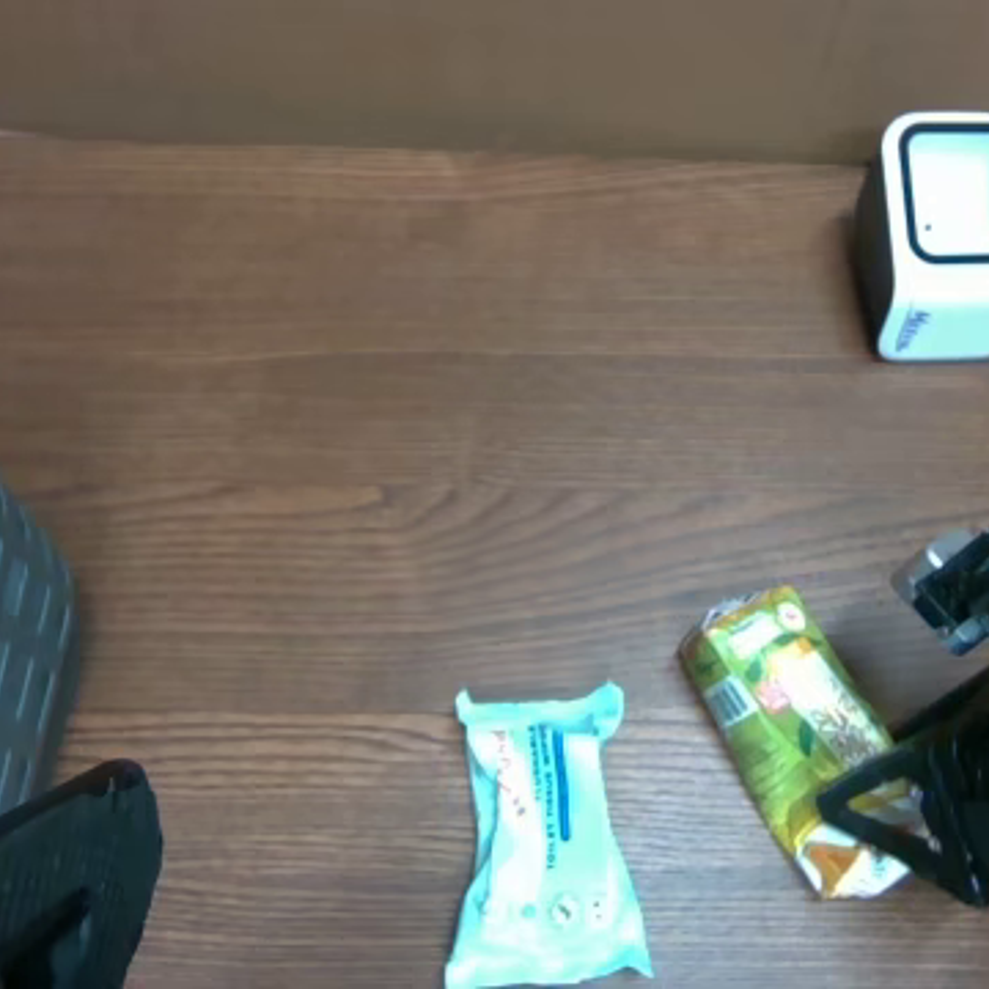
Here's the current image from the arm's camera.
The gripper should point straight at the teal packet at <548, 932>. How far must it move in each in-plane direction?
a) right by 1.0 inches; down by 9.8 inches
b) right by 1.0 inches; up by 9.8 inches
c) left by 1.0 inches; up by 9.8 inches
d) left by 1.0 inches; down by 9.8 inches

d)

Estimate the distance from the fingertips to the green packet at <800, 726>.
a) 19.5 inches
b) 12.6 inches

b)

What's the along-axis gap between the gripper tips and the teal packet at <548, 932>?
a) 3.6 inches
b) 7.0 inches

b)

